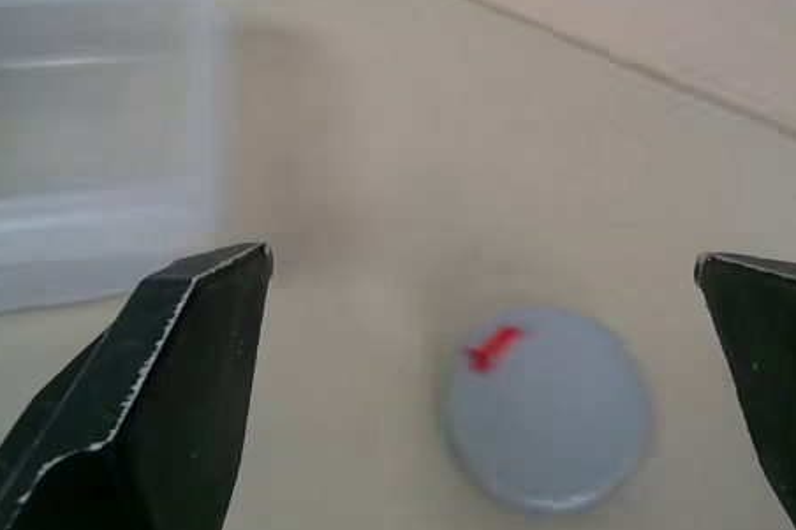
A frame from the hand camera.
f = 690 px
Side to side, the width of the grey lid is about five centimetres.
